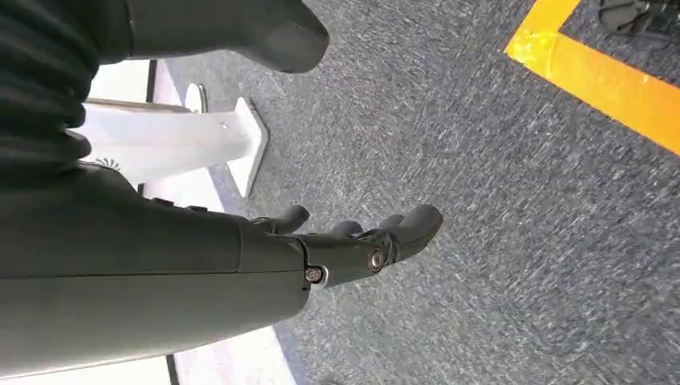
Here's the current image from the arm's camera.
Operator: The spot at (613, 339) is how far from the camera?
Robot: About 42.1cm.
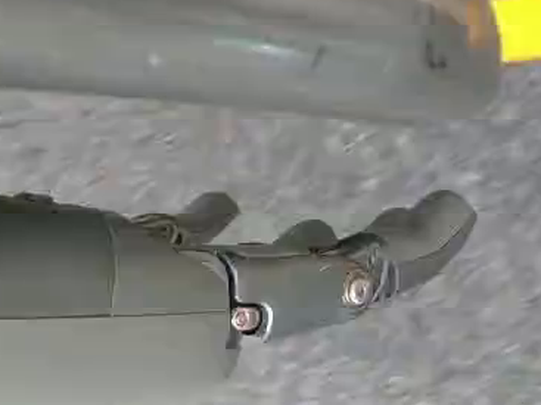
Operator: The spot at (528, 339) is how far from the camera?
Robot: About 55.1cm.
